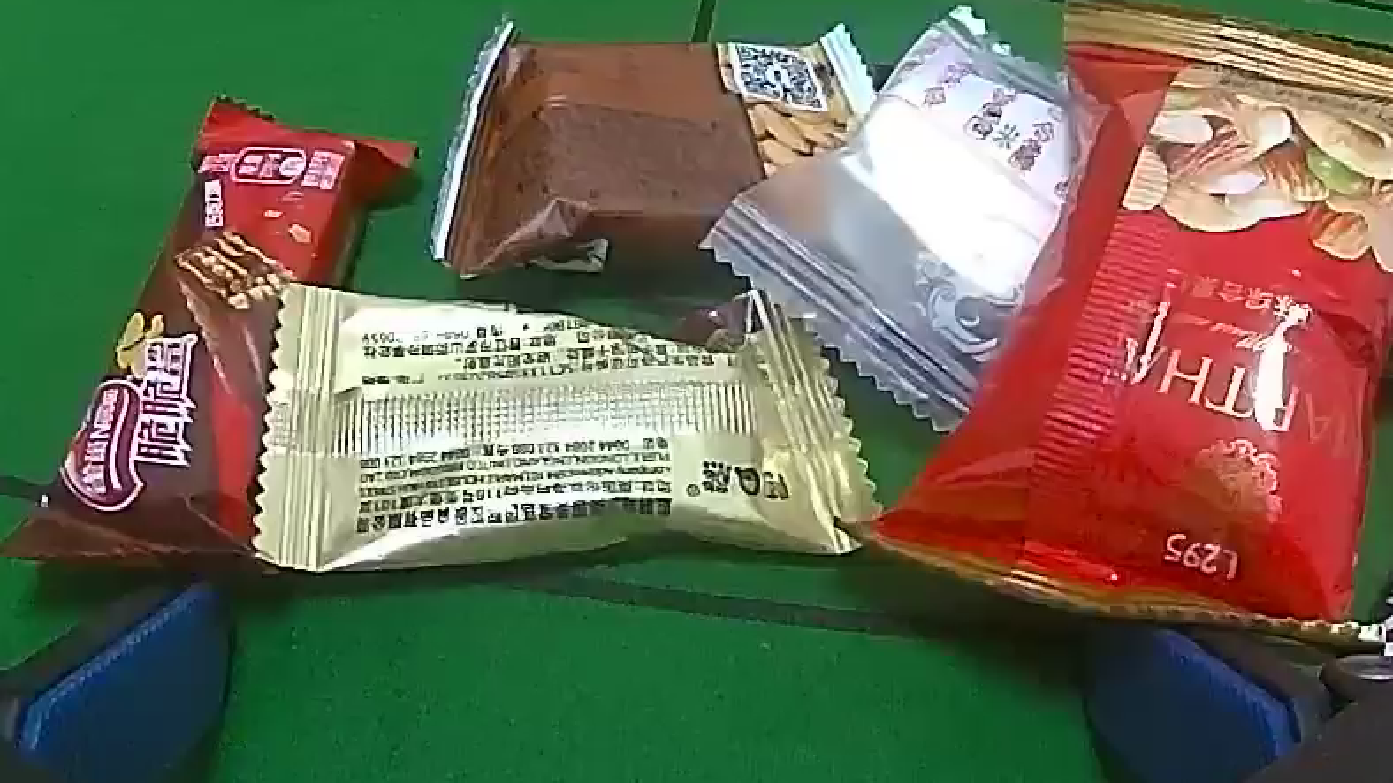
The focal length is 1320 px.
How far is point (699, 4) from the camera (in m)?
0.25
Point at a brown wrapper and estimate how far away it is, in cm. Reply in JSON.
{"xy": [587, 158], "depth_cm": 19.1}
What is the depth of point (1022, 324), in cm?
15.0
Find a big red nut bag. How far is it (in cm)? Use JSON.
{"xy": [1158, 444], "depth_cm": 13.2}
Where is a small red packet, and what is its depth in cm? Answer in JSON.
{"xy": [156, 478], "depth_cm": 15.6}
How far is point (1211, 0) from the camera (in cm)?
25.8
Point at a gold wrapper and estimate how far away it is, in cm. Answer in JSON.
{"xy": [421, 428], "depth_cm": 16.5}
